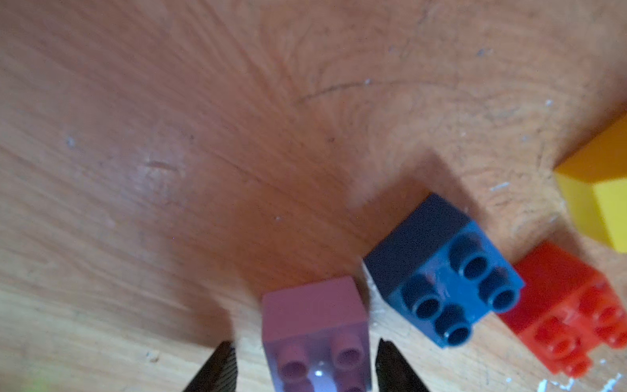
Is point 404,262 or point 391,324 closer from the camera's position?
point 404,262

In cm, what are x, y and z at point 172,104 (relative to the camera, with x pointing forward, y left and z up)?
(6.7, 3.6, 2.2)

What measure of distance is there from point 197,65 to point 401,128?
5.7 centimetres

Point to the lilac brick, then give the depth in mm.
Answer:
[316, 342], 75 mm

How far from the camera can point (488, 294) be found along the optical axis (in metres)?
0.076

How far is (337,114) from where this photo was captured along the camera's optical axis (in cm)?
7.4

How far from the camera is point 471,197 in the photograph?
90 mm

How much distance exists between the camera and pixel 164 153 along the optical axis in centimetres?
7.0

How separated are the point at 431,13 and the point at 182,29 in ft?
0.200

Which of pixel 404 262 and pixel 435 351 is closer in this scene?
pixel 404 262

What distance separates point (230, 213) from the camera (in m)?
0.079

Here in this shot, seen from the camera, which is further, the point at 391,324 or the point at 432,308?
the point at 391,324

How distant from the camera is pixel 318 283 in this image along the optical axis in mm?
92

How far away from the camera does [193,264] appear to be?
0.083 metres

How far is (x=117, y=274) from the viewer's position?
0.080m

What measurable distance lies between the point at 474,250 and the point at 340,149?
4.3 cm

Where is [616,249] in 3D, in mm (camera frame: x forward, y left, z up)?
(91, -99, -17)

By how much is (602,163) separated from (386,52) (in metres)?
0.073
